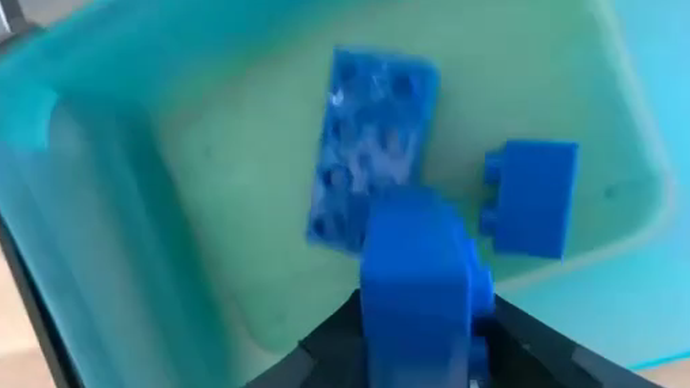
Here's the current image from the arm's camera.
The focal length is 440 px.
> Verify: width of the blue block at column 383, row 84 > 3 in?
no
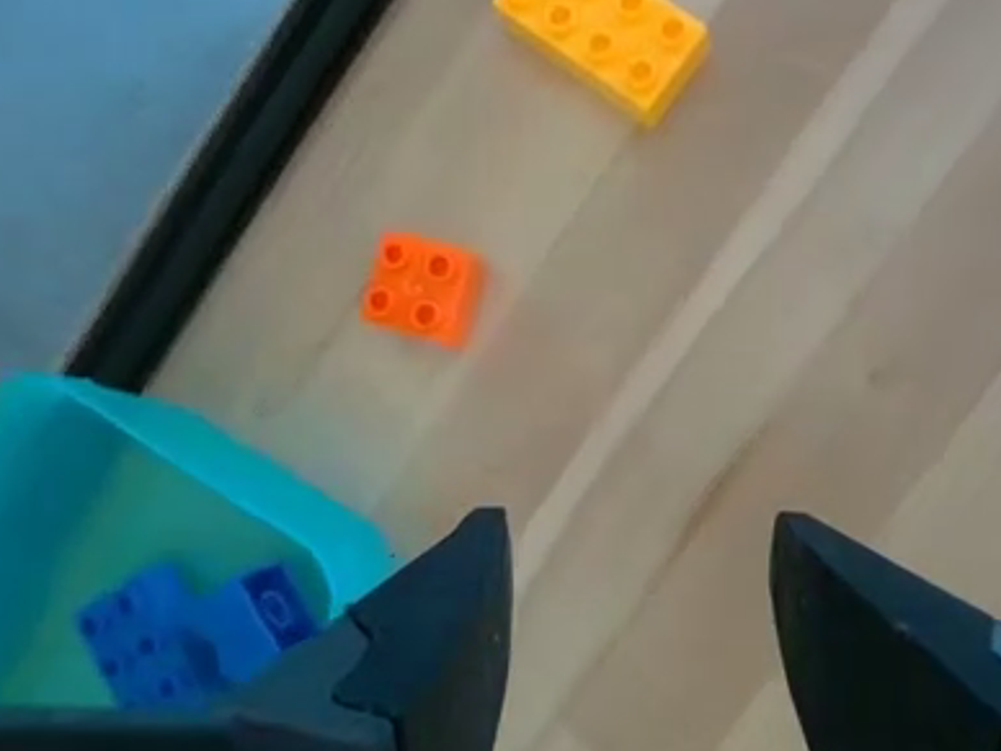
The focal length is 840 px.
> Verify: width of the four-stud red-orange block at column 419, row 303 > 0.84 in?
yes
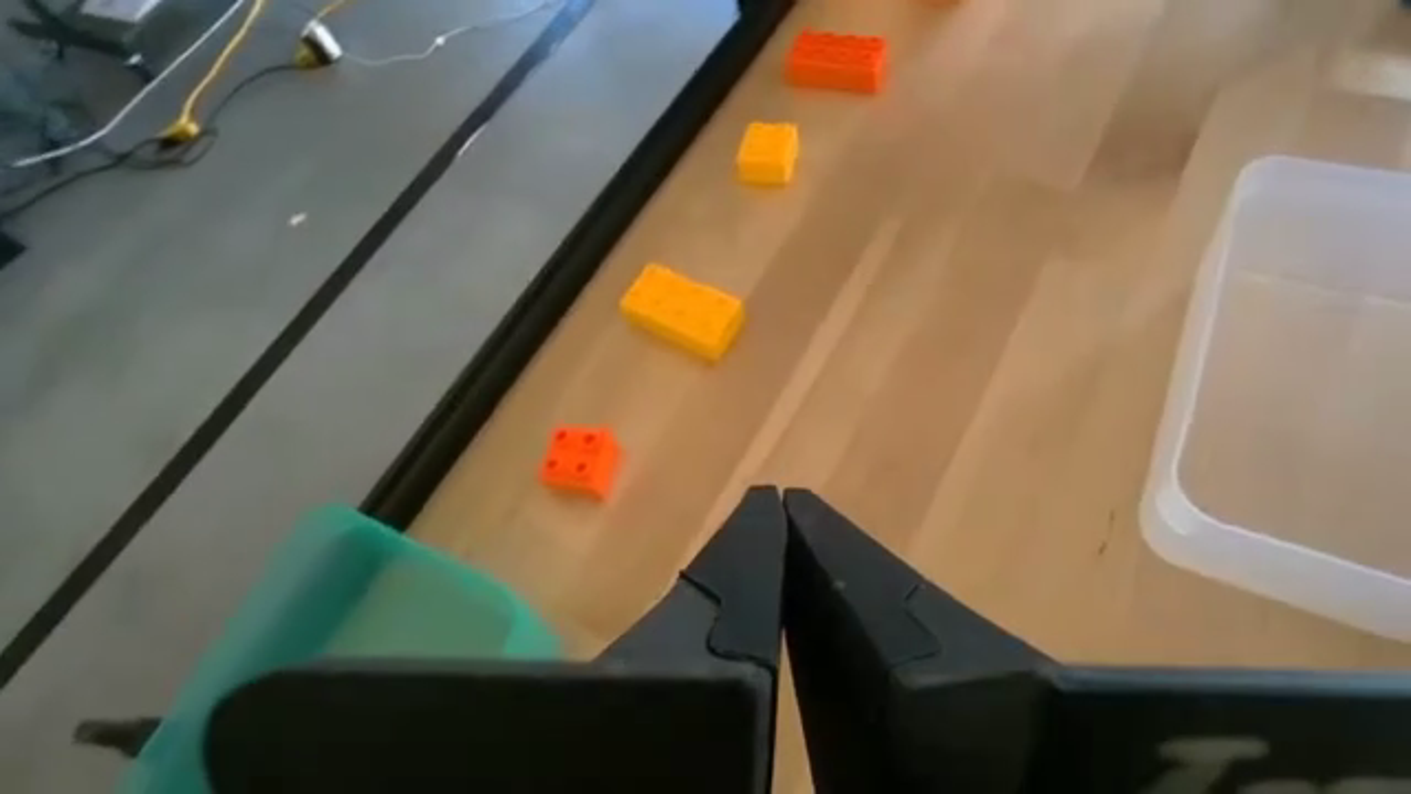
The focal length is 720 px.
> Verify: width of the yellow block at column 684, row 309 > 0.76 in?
yes
